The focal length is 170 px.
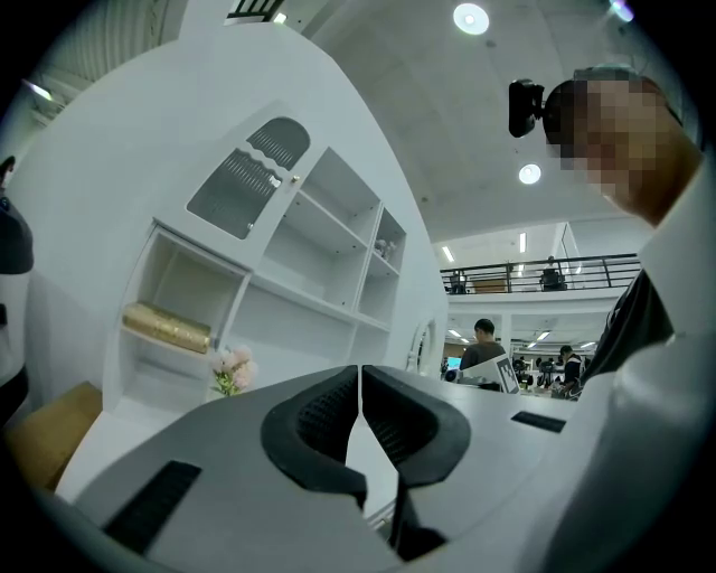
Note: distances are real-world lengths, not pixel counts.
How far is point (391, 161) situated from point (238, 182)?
1646mm

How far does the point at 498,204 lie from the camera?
3923mm

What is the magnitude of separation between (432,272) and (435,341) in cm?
86.9

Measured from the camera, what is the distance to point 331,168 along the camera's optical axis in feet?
2.42

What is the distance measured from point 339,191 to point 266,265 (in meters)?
0.56

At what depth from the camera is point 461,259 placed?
5865mm

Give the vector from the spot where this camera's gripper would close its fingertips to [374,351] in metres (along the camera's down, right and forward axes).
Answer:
(0.310, 0.082, 0.774)

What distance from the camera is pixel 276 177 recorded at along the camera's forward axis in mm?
465

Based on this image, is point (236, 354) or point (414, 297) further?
point (414, 297)

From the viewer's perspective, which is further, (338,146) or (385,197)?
(385,197)

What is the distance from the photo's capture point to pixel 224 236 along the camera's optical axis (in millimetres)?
361

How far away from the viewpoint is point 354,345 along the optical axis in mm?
1012

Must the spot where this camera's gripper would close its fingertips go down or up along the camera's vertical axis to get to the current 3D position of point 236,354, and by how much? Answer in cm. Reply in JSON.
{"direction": "down", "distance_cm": 12.7}

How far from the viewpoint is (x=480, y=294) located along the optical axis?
3728 millimetres

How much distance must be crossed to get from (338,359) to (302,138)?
110.6 centimetres

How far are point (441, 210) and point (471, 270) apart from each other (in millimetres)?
2114

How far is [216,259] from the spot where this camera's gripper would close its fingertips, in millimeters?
470

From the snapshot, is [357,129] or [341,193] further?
[357,129]

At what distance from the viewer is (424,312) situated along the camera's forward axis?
1.79m

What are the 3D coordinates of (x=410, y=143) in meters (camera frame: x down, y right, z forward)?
(-3.790, 1.398, 3.627)

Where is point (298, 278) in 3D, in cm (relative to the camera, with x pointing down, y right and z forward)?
(-3.5, -28.4, 78.0)

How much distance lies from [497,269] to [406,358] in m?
4.39

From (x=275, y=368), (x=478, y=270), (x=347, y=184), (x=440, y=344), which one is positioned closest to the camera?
(x=275, y=368)

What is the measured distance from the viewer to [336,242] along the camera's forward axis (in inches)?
31.48

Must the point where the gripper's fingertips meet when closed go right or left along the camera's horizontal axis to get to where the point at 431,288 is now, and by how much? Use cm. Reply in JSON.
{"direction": "right", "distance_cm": 89.7}

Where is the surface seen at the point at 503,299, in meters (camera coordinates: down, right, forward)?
(0.330, 3.466, 3.267)

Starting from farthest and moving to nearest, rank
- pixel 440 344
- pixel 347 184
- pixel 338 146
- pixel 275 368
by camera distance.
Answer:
1. pixel 440 344
2. pixel 338 146
3. pixel 347 184
4. pixel 275 368
